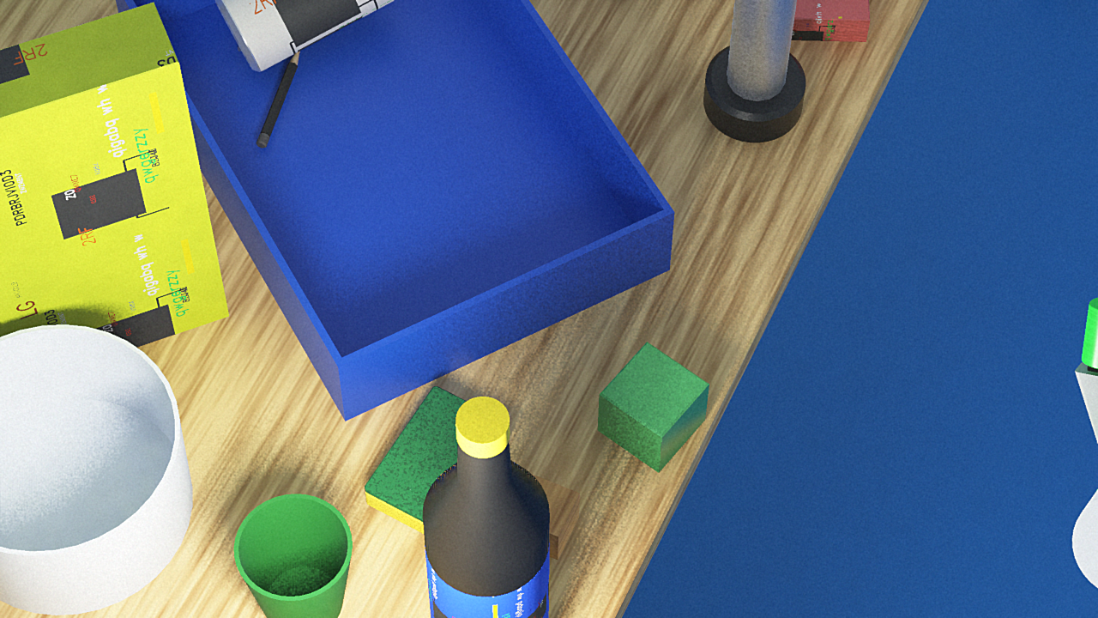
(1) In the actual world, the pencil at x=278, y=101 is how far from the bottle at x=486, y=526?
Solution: Roughly 0.53 meters.
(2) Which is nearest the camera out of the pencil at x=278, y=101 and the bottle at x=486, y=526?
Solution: The bottle is closer to the camera.
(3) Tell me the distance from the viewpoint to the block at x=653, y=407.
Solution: Roughly 1.70 meters from the viewpoint.
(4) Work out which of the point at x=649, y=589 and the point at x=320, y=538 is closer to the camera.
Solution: Pretty sure it's the point at x=320, y=538.
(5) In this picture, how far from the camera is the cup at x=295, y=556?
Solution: Somewhere near 1.68 meters.
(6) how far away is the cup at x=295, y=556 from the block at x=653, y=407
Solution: 0.26 meters or so.
